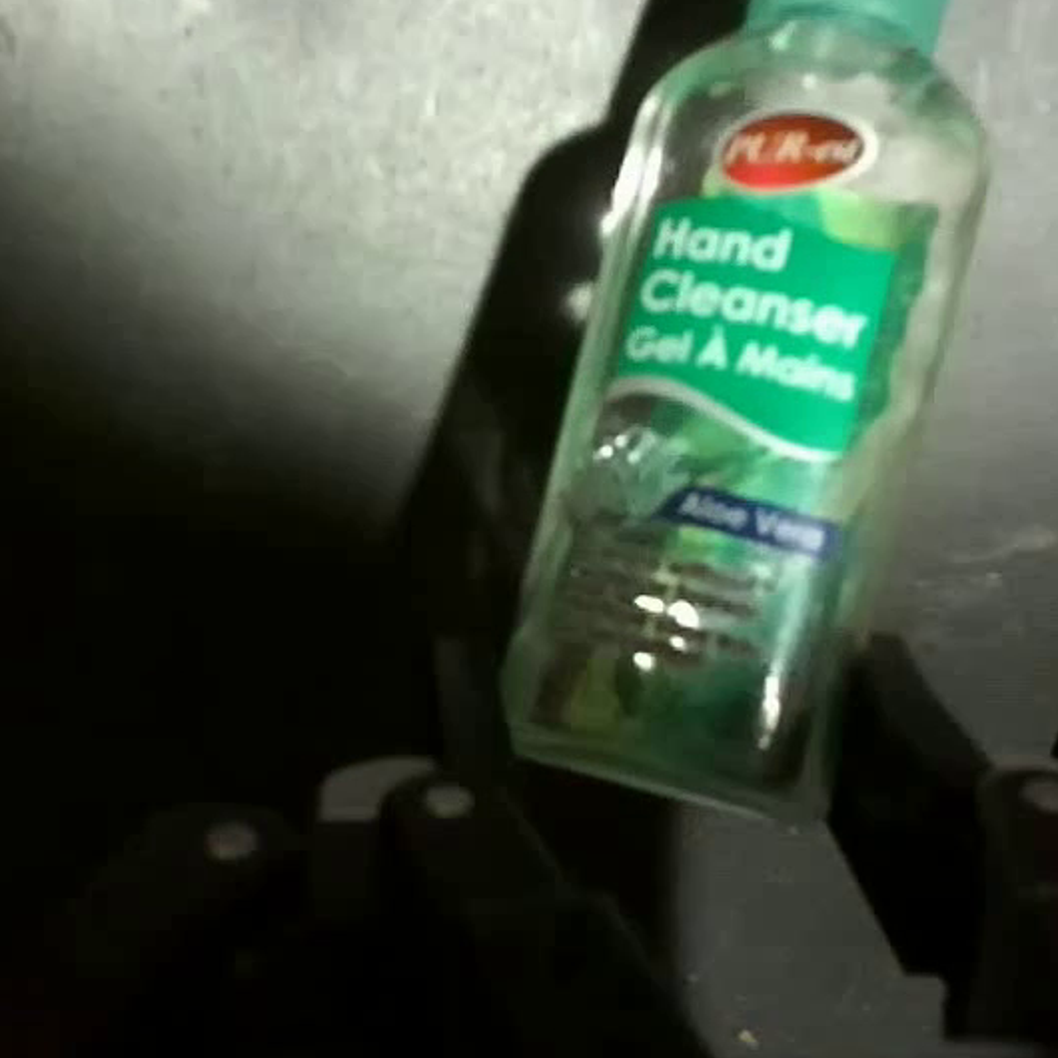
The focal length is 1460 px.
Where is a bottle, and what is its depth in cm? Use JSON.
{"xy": [725, 400], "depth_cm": 14.8}
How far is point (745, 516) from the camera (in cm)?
14.8
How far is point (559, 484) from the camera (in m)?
0.159
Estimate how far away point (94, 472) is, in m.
0.204
